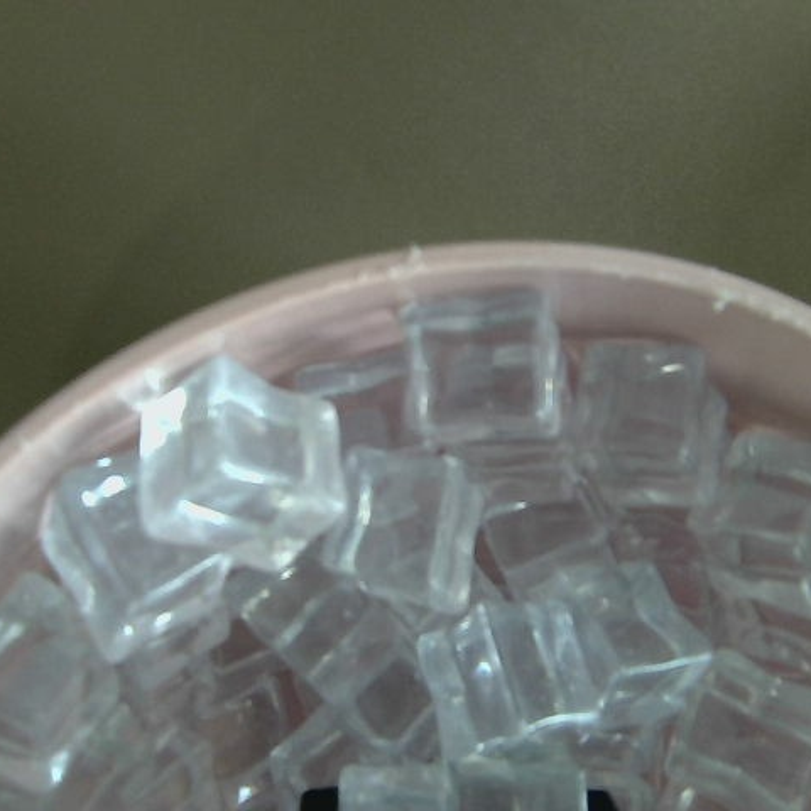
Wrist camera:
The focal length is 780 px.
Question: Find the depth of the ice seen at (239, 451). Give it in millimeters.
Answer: 114 mm

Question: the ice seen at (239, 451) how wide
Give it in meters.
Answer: 0.031 m

